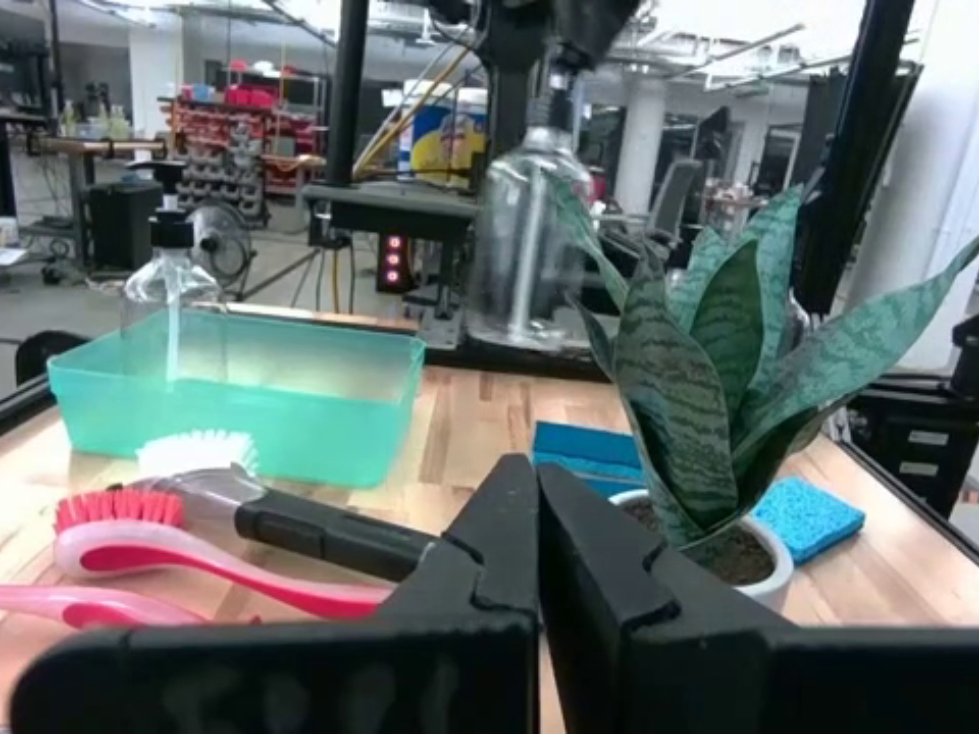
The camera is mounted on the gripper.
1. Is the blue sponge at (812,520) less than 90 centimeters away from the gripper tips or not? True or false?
True.
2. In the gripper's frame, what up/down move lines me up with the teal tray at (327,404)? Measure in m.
Down by 0.122 meters.
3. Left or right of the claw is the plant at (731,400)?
right
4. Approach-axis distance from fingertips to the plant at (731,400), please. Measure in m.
Roughly 0.182 meters.
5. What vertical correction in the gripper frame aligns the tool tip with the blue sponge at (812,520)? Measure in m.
Down by 0.211 meters.
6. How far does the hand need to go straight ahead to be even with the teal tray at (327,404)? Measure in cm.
32.7 centimeters.
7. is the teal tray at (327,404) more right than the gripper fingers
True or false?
False.
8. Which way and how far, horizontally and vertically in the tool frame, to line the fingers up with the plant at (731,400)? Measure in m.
Right by 0.103 meters, down by 0.059 meters.
